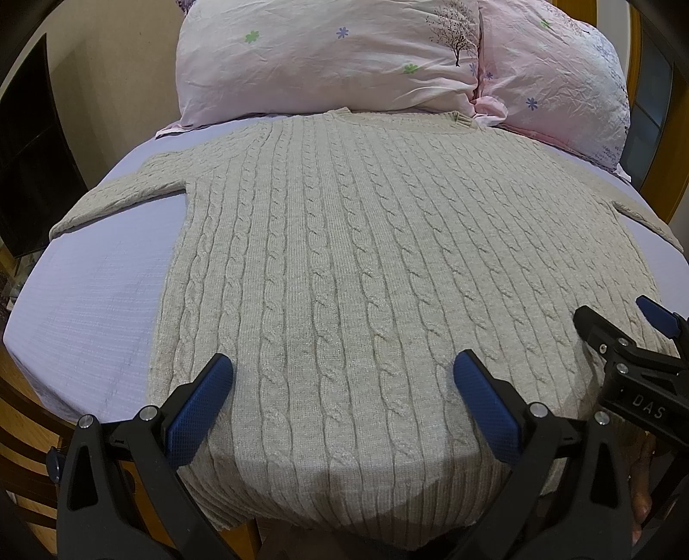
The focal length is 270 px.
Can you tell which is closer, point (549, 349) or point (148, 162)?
point (549, 349)

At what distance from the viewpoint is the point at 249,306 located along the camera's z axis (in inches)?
4.89

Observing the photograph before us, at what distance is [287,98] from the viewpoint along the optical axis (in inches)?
12.09

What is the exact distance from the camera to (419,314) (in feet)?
0.40

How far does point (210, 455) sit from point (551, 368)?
161 mm

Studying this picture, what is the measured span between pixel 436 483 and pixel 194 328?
0.418ft

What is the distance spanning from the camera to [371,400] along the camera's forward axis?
0.10m

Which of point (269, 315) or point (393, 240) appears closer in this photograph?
point (269, 315)

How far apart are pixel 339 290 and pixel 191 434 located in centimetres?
9.2

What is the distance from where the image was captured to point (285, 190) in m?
0.19

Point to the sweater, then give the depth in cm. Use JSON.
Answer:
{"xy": [345, 259], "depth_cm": 14.4}

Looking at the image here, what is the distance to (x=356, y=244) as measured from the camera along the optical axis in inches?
5.93

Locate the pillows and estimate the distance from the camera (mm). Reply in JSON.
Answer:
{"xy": [327, 60], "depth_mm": 268}

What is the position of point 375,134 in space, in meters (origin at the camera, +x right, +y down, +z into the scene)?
(0.037, -0.167, 0.265)

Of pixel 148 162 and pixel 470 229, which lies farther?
pixel 148 162

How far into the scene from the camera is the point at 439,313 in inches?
4.78

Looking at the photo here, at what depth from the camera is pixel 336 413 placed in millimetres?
94

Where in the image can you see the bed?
(95, 310)

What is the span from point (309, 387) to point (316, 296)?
0.04 metres

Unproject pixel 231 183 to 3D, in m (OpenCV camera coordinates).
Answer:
(-0.092, -0.082, 0.196)
